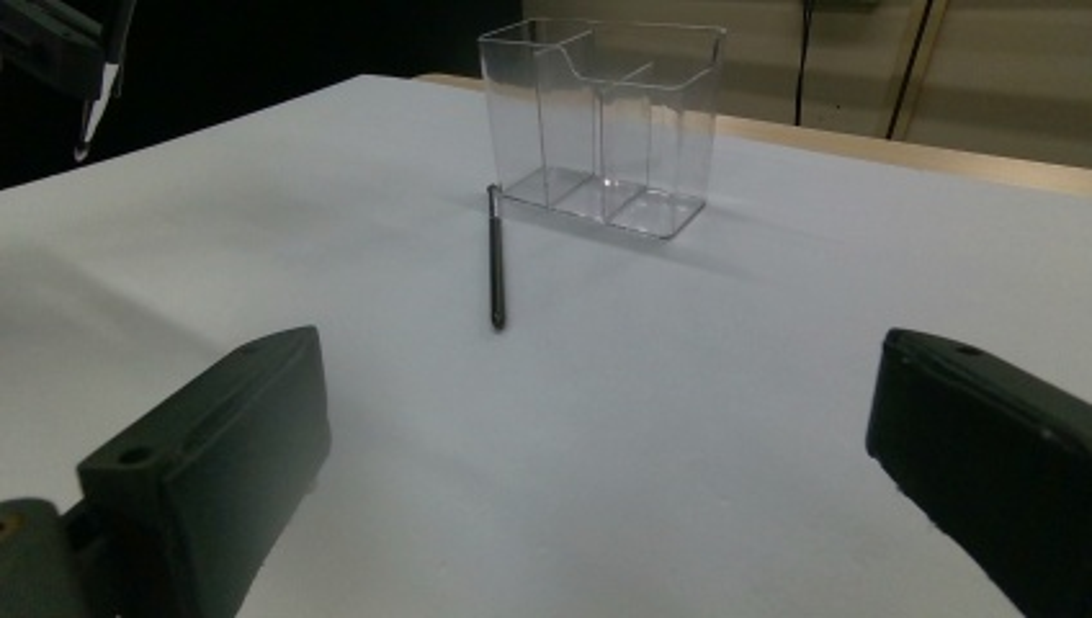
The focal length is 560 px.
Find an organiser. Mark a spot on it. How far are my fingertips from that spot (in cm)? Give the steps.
Where the fingertips would meet: pixel (589, 339), depth ≈ 11.2 cm
Organiser: pixel (601, 86), depth ≈ 28.6 cm
Forward = object depth - fingertip depth = 28.6 - 11.2 = 17.4 cm
Right of the fingertips ≈ 2.0 cm
Down from the fingertips ≈ -12.0 cm
Straight-line distance = sqrt(forward^2 + right^2 + down^2) = sqrt(17.4^2 + 2.0^2 + (-12.0)^2) = 21.2 cm
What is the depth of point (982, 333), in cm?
23.7
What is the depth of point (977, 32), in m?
1.138
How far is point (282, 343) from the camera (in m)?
0.080
